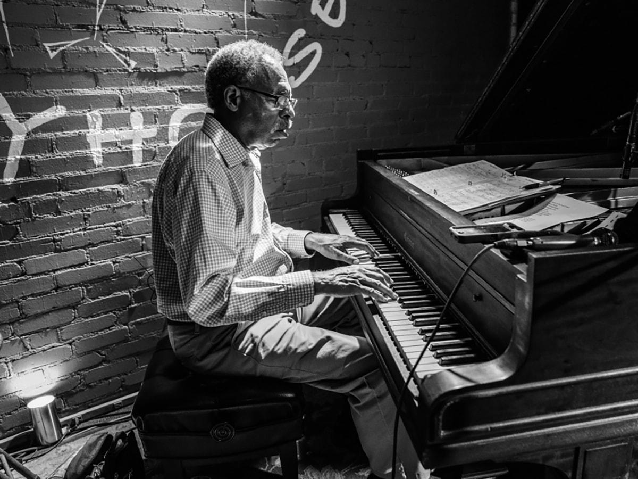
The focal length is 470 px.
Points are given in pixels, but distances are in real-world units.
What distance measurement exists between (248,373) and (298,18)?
2.04m

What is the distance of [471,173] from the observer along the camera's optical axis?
2117mm

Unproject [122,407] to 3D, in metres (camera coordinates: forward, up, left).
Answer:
(2.59, -0.93, 1.09)

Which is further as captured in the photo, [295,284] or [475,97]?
[475,97]

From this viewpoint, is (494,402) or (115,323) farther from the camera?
(115,323)

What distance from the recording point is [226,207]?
5.04 feet

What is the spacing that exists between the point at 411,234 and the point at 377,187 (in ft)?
1.71

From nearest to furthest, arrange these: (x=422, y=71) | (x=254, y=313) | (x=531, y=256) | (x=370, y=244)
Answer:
(x=531, y=256) → (x=254, y=313) → (x=370, y=244) → (x=422, y=71)

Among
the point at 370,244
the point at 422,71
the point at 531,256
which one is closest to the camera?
the point at 531,256

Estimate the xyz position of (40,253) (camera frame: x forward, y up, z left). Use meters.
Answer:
(2.20, -0.07, 1.31)

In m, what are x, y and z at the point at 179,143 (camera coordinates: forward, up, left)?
(1.64, 0.34, 0.49)

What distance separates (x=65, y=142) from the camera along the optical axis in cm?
215

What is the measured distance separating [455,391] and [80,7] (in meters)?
2.20

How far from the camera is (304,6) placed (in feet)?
8.89

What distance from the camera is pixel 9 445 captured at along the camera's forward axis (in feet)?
7.52

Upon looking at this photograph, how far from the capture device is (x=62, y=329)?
233 centimetres

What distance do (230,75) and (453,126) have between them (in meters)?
2.32

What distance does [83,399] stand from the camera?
97.3 inches

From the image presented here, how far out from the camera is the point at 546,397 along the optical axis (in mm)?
1040

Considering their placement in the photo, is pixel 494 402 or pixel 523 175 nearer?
pixel 494 402

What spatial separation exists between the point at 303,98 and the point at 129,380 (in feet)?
6.31

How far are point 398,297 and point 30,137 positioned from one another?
1738 millimetres

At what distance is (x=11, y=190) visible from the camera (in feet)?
6.80
